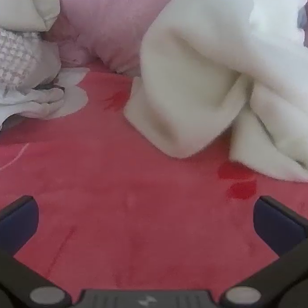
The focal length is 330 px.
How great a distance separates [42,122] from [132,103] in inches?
5.01

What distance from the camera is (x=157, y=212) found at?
321 mm

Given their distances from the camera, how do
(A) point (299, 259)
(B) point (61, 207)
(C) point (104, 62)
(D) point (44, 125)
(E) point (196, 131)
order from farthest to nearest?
(C) point (104, 62), (D) point (44, 125), (E) point (196, 131), (B) point (61, 207), (A) point (299, 259)

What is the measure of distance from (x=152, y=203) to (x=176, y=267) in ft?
0.259

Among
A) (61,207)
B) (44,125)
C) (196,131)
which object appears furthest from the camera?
(44,125)

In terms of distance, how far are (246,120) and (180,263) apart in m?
0.203

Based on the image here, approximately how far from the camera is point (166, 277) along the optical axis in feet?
0.862

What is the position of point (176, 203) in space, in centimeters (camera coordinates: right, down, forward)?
(2.3, 5.0, 33.3)

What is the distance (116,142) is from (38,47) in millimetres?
184

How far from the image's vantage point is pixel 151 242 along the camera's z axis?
29.2 centimetres

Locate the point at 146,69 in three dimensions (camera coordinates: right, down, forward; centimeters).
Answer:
(-0.9, -10.0, 38.4)

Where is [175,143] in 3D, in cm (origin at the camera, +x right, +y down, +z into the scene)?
(2.5, -1.1, 38.2)

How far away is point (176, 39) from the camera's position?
36.8cm

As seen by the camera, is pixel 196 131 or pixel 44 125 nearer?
pixel 196 131

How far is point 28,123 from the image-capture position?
16.78 inches

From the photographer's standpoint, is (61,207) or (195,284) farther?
(61,207)

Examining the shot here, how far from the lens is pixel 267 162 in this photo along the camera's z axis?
0.374m

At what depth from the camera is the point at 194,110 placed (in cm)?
37.7

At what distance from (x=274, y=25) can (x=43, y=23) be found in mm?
338

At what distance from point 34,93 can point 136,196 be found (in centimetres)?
20.1

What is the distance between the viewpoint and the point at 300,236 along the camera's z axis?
0.324ft

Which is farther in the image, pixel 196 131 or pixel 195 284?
pixel 196 131

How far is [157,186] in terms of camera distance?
352 mm
